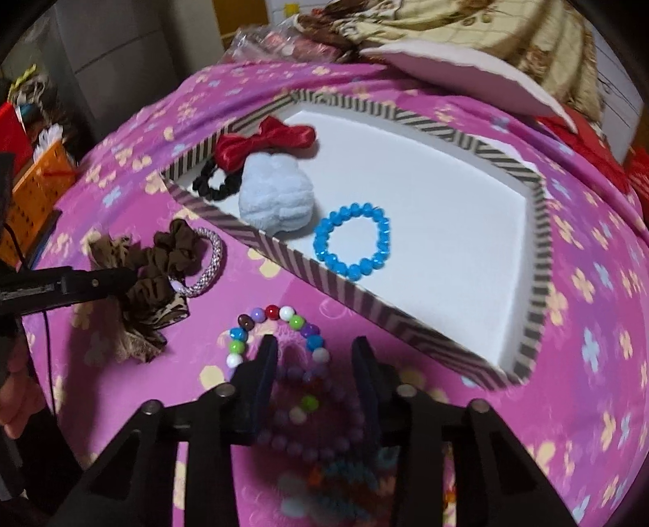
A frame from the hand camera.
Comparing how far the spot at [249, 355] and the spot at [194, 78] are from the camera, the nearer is the spot at [249, 355].
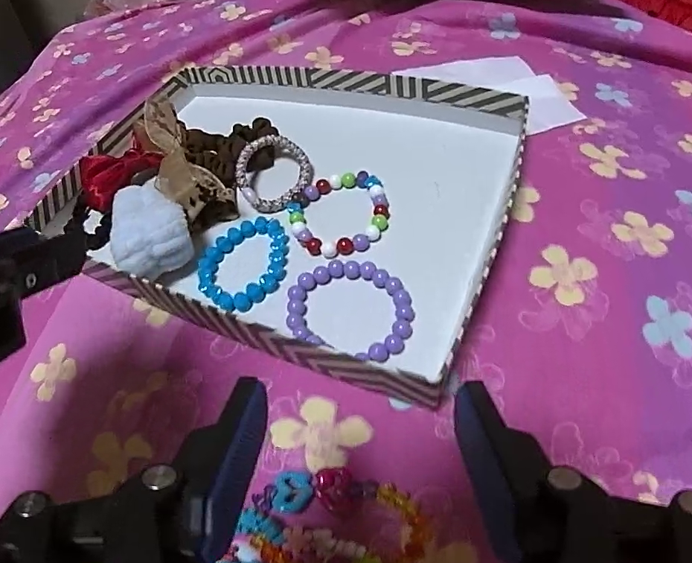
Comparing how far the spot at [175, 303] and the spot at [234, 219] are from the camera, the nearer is the spot at [175, 303].
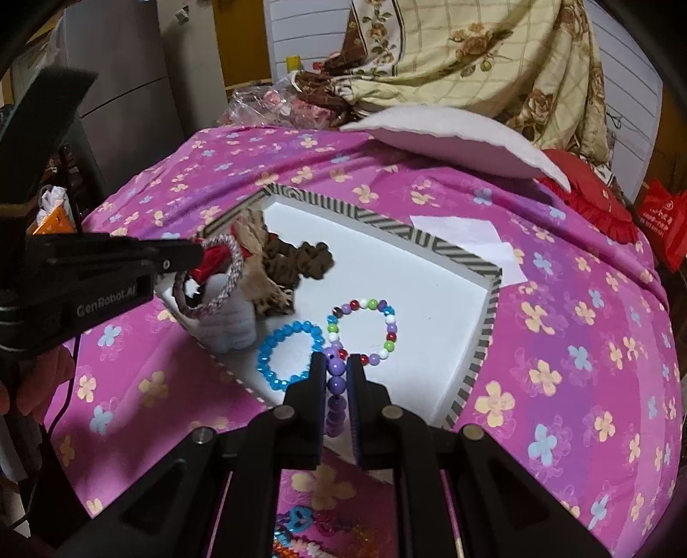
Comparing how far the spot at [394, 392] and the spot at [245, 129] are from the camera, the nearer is the spot at [394, 392].
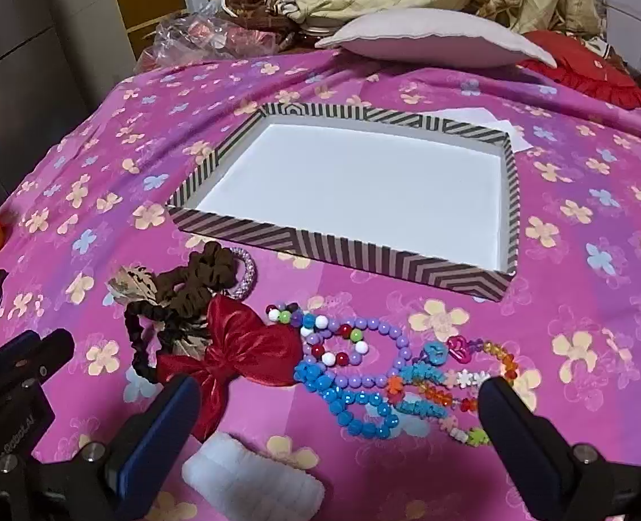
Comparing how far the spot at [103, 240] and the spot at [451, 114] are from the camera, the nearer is the spot at [103, 240].
